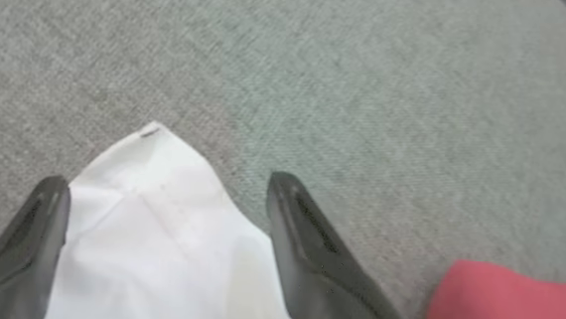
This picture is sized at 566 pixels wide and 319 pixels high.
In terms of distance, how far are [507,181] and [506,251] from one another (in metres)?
0.026

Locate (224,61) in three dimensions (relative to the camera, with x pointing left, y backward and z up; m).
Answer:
(0.017, -0.144, 0.029)

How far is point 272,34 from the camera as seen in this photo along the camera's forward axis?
0.514 ft

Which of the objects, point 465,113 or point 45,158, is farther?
point 465,113

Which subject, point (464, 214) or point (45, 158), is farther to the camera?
point (464, 214)

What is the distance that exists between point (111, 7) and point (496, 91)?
0.149 metres

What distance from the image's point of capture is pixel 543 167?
209 millimetres

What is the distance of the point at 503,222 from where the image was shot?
187mm

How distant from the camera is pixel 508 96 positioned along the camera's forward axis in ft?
0.691

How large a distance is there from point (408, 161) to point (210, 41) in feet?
0.246

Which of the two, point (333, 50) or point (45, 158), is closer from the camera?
point (45, 158)

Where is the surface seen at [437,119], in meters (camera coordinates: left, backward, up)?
(-0.051, -0.185, 0.014)

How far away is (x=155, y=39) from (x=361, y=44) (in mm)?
75

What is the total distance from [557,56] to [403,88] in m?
0.096

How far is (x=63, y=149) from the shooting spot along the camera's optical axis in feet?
0.359

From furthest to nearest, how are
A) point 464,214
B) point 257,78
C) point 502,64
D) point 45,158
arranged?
point 502,64 > point 464,214 > point 257,78 > point 45,158

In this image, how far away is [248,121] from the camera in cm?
14.2

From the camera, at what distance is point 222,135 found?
0.447ft

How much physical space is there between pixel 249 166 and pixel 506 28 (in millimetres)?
142

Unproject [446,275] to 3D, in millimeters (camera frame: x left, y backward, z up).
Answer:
(-47, -161, -34)

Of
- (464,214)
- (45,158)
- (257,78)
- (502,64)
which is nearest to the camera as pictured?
(45,158)

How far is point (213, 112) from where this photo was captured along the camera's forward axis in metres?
0.137

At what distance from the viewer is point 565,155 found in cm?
21.9
